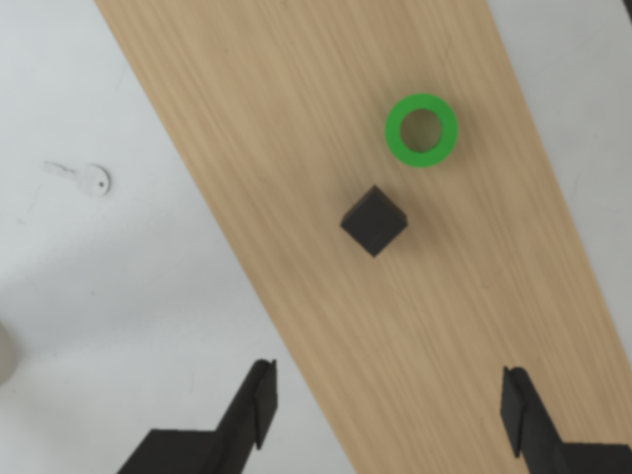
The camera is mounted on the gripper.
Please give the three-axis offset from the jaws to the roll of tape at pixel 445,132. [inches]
Right: 1.5in, up: 2.9in, forward: 8.3in
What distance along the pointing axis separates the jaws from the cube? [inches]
~7.7in
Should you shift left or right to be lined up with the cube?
Left
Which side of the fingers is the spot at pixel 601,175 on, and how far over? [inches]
Right: 6.4in
